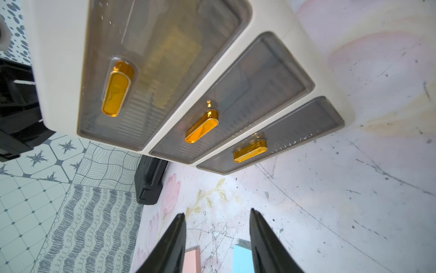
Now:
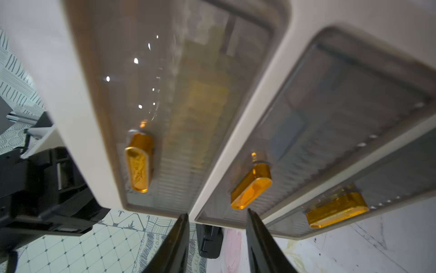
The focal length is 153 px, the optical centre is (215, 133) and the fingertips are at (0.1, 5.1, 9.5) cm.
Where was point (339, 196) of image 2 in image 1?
[255, 141]
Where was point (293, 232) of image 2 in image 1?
[222, 169]
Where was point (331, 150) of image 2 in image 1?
[258, 110]
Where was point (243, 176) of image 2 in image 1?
[199, 117]
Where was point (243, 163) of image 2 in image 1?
[201, 108]
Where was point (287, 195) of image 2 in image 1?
[225, 138]
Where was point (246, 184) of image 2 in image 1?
[200, 123]
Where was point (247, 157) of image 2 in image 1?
[204, 103]
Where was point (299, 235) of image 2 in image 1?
[226, 171]
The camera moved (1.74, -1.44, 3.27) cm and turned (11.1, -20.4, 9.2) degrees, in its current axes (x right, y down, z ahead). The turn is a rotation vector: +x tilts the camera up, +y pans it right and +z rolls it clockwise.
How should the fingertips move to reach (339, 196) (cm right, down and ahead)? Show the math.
Match in image 1: (255, 141)
Lens distortion: small, but non-square pixels can throw off triangulation
Estimated depth ~ 11.7 cm
Right of the camera ~ 9.5 cm
Down from the camera ~ 4.5 cm
From the fingertips = (right, down, depth) - fingertips = (9.5, 4.5, 11.7) - (0.1, 5.1, 9.5) = (9.4, -0.6, 2.2) cm
Would the fingertips close on that exact spot? no
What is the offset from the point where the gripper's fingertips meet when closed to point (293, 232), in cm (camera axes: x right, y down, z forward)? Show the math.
Match in image 1: (222, 169)
Lens distortion: small, but non-square pixels can throw off triangulation
Estimated depth ~ 17.5 cm
Right of the camera ~ 8.9 cm
Down from the camera ~ 10.5 cm
From the fingertips = (right, down, depth) - fingertips = (8.9, 10.5, 17.5) - (0.1, 5.1, 9.5) = (8.8, 5.4, 8.0) cm
Would the fingertips close on that exact spot? no
